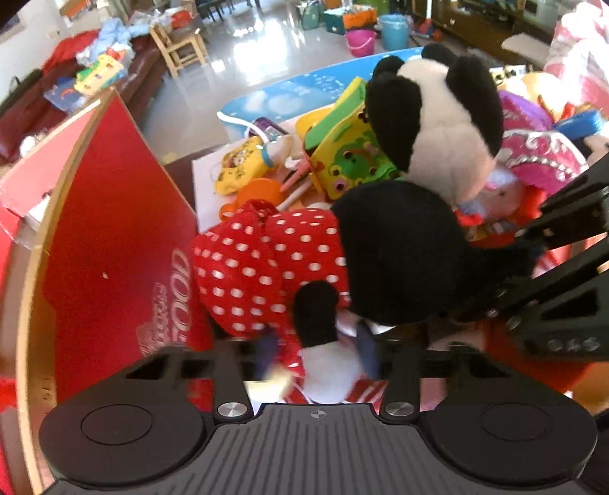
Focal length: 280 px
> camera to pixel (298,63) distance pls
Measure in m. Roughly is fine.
1.56 m
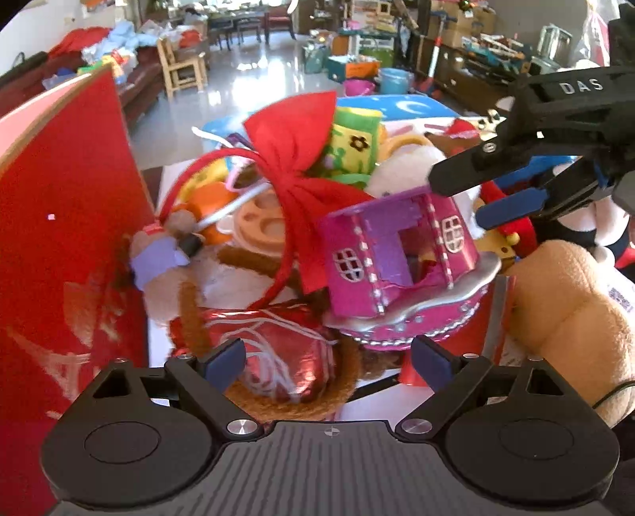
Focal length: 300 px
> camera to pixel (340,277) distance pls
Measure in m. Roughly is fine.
0.17 m
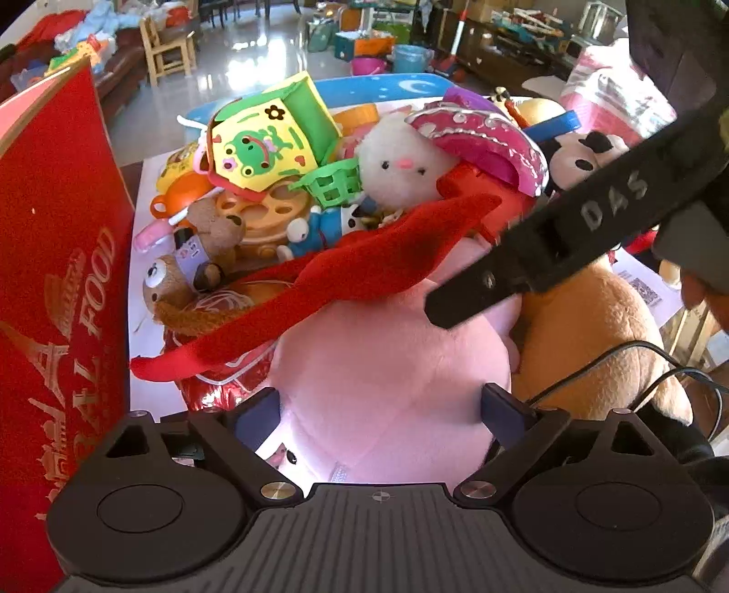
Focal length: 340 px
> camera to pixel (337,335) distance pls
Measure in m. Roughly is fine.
0.14 m
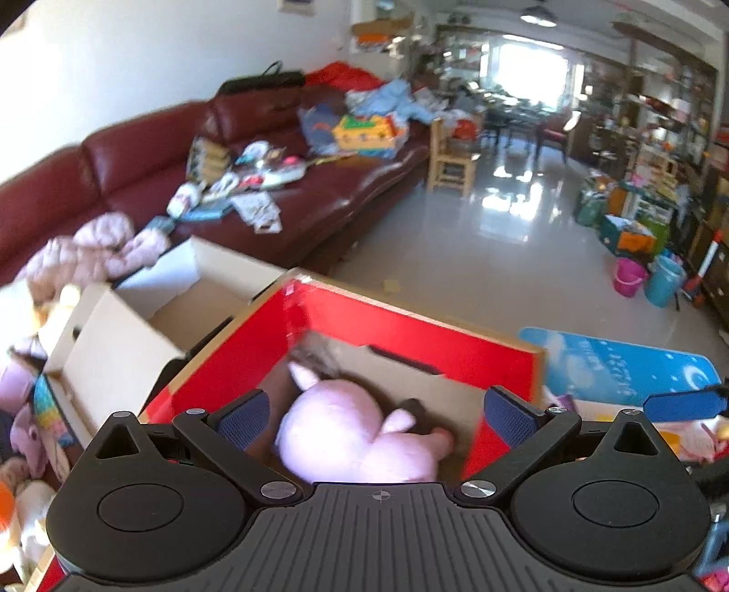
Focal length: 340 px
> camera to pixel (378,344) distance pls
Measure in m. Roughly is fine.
0.35 m
